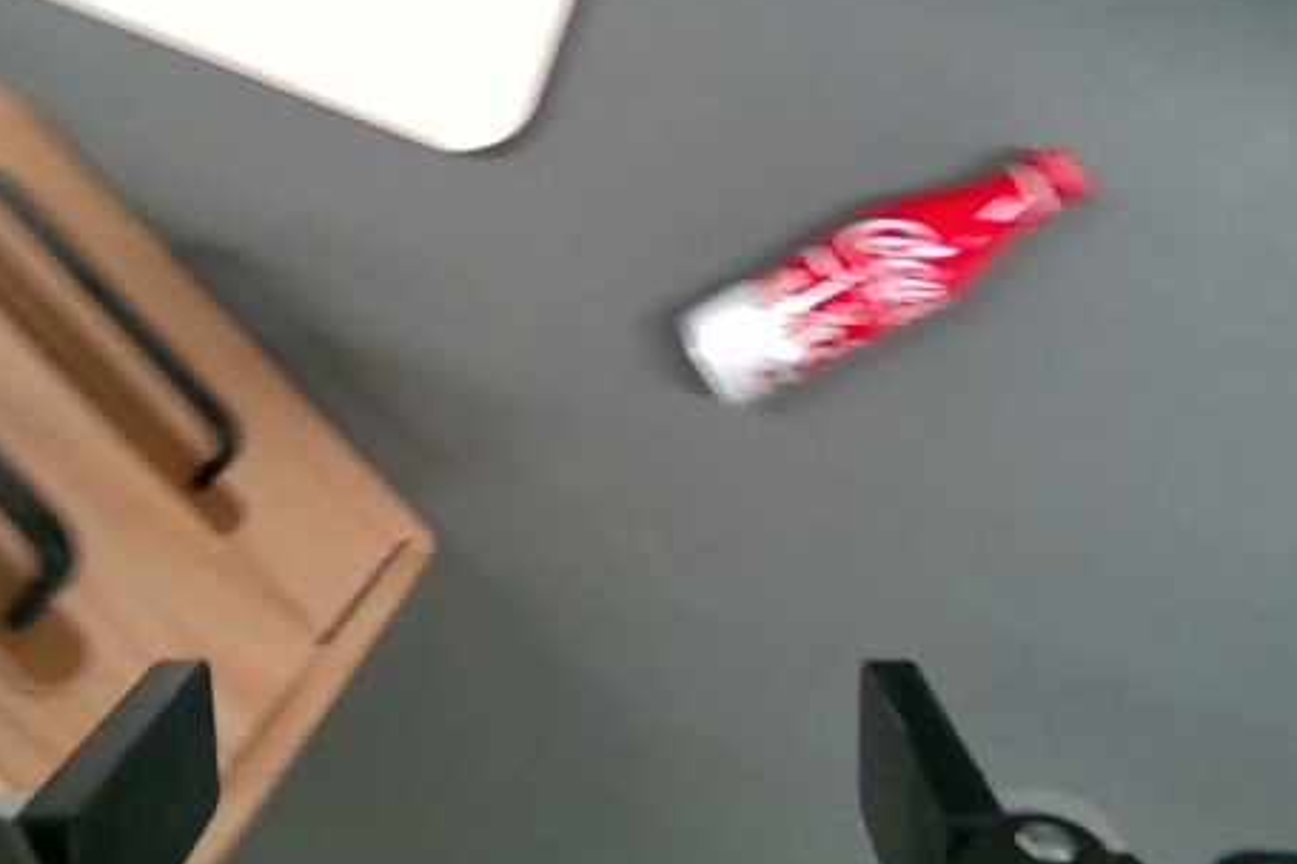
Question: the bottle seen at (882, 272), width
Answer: 5.2cm.

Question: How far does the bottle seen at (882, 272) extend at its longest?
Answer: 19.6cm.

